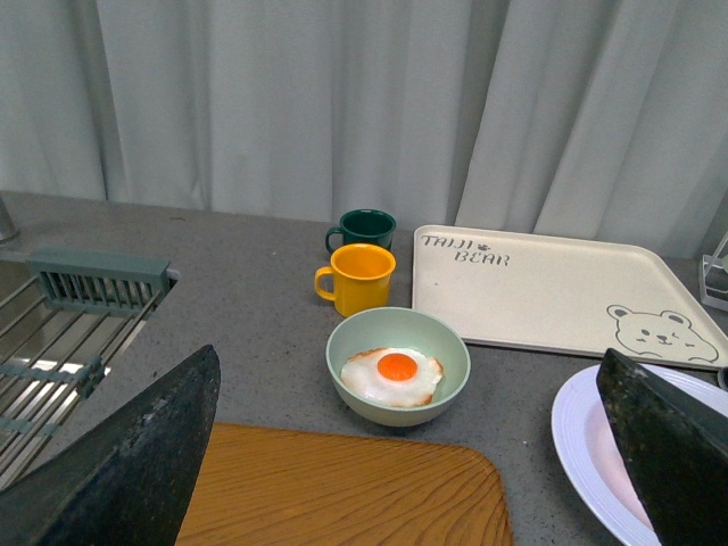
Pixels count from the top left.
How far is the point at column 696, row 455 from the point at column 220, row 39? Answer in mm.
About 705 millimeters, straight-line.

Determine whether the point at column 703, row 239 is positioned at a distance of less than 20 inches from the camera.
No

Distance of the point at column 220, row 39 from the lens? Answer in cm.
62.3 centimeters or so.

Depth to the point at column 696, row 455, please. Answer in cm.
Depth: 7.3 centimeters.

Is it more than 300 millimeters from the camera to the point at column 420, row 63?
Yes

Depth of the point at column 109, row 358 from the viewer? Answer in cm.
Depth: 52.6 centimeters.

